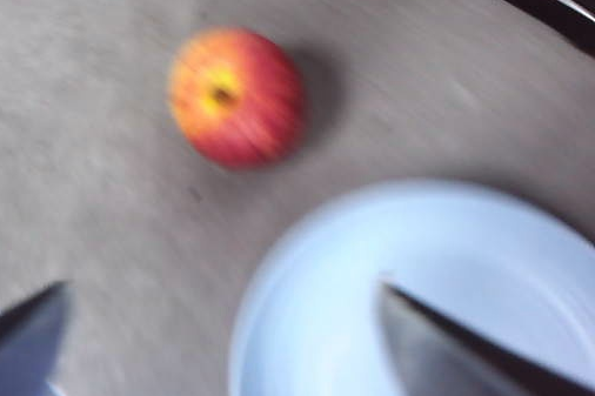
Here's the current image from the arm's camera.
fingertips to the plate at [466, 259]: 7.2 in
sensor-to-apple distance: 11.1 in
vertical error from the tool axis to the apple, wrist view: up: 0.7 in
the apple left-right offset relative to the gripper: right: 0.2 in
